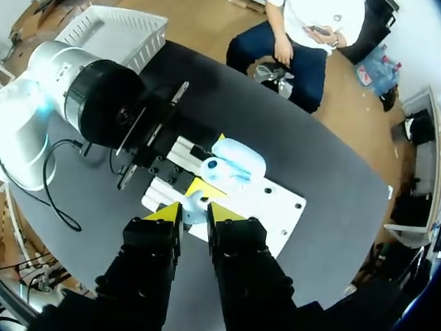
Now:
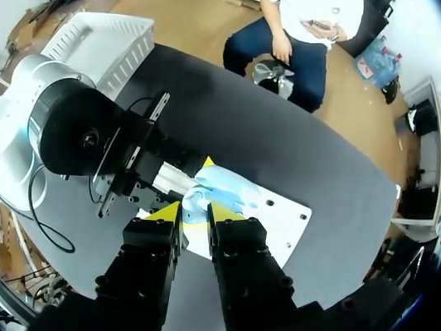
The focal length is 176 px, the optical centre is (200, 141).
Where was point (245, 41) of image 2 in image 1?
[249, 43]
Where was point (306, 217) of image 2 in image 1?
[301, 207]
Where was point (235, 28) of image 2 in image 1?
[239, 30]
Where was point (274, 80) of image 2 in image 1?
[275, 81]
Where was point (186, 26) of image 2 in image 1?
[190, 25]
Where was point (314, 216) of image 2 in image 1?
[309, 207]
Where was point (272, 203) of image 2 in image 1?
[269, 191]
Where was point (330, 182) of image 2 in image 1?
[323, 176]
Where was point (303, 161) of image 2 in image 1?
[299, 154]
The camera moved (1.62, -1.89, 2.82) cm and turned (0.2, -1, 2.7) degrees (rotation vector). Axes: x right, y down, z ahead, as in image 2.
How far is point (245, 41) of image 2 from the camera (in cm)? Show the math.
Match in image 1: (249, 43)
Lens distortion: too large to triangulate
Depth: about 68.2 cm
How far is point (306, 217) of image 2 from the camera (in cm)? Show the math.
Match in image 1: (301, 207)
Lens distortion: too large to triangulate
Depth: about 26.9 cm
